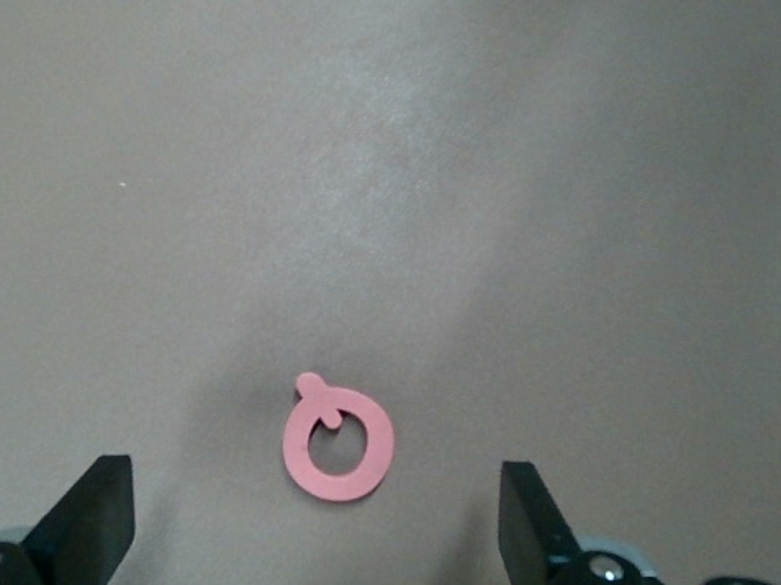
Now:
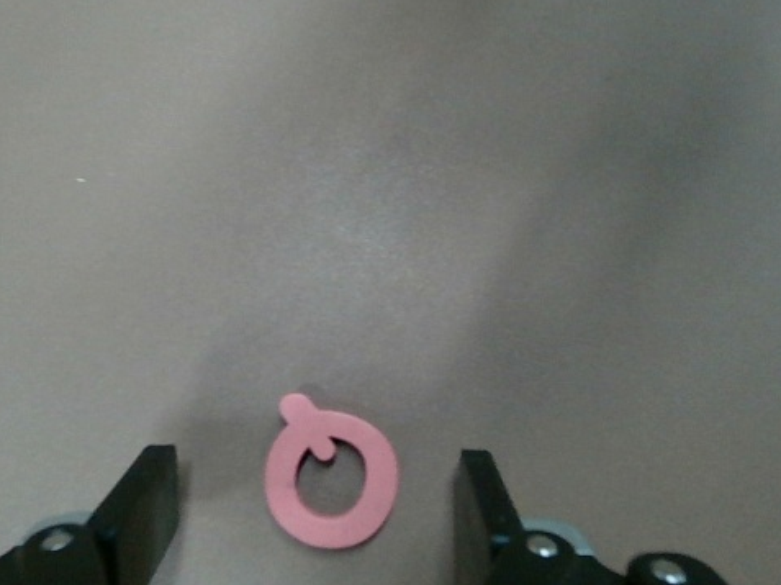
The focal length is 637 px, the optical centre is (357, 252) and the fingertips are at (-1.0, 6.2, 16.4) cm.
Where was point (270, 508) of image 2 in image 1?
[286, 466]
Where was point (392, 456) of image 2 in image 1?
[389, 426]
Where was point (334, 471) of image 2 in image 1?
[339, 437]
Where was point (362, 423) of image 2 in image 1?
[365, 398]
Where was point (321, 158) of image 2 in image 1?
[334, 171]
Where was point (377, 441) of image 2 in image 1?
[377, 414]
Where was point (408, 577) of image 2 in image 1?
[400, 527]
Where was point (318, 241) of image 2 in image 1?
[329, 243]
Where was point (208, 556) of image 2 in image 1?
[230, 507]
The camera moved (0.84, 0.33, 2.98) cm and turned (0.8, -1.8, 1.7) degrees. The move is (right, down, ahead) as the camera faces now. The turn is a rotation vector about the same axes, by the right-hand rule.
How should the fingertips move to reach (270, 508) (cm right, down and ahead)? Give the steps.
Match in image 1: (286, 466)
Lens distortion: small
Without the rotation = (286, 466) rotated by (-0.8, 1.8, -1.7) degrees = (312, 477)
Parallax in x = 312 − 270 = 42 px
Pixels from centre = 312 − 357 = -45 px
Depth = (focal length × move right − pixels from centre × move ahead) ÷ parallax = (637 × 0.84 − (-45) × 2.98) ÷ 42 = (535.08 − (-134.1)) ÷ 42 = 669.18 ÷ 42 = 15.9 cm
Right of the camera = (x − centre x) × depth ÷ focal length = (270 − 357) × 15.9 ÷ 637 = -2.2 cm
Down from the camera = (y − centre y) × depth ÷ focal length = (508 − 252) × 15.9 ÷ 637 = 6.4 cm
From the fingertips = (right, down, depth) − fingertips = (-2.2, 6.4, 15.9) − (-1.0, 6.2, 16.4) = (-1.2, 0.2, -0.5) cm
Would closing now pinch that exact spot? yes
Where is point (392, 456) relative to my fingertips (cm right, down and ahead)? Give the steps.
Match in image 1: (389, 426)
Lens distortion: small
Without the rotation = (389, 426) rotated by (-0.8, 1.8, -1.7) degrees = (415, 435)
Parallax in x = 415 − 392 = 23 px
Pixels from centre = 415 − 357 = 58 px
Depth = (focal length × move right − pixels from centre × move ahead) ÷ parallax = (637 × 0.84 − 58 × 2.98) ÷ 23 = (535.08 − 172.84) ÷ 23 = 362.24 ÷ 23 = 15.7 cm
Right of the camera = (x − centre x) × depth ÷ focal length = (392 − 357) × 15.7 ÷ 637 = 0.9 cm
Down from the camera = (y − centre y) × depth ÷ focal length = (456 − 252) × 15.7 ÷ 637 = 5.0 cm
From the fingertips = (right, down, depth) − fingertips = (0.9, 5.0, 15.7) − (-1.0, 6.2, 16.4) = (1.9, -1.2, -0.7) cm
Would closing now pinch that exact spot? maybe
